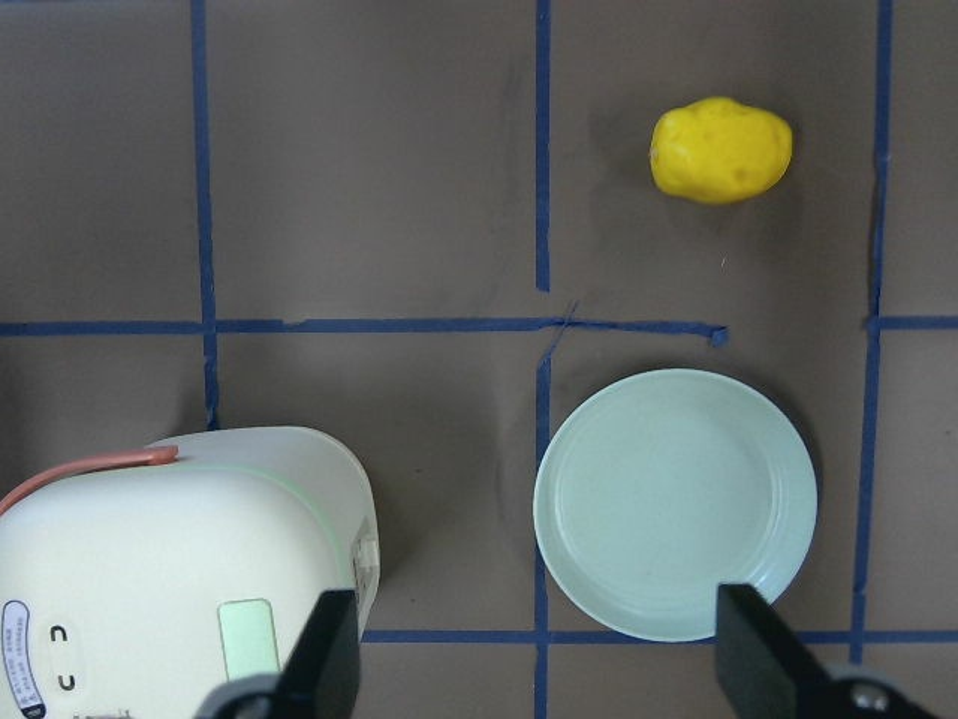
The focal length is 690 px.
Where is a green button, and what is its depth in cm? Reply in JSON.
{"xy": [247, 632], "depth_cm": 33.5}
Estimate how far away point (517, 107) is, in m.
0.484
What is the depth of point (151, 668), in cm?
33.7
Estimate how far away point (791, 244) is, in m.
0.489
